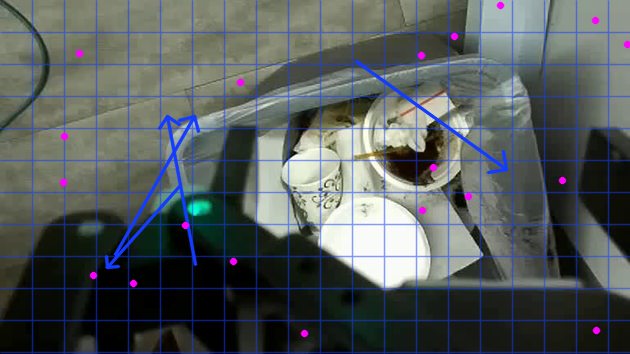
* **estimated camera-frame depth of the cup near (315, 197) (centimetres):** 88.2
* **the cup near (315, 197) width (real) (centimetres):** 8.1
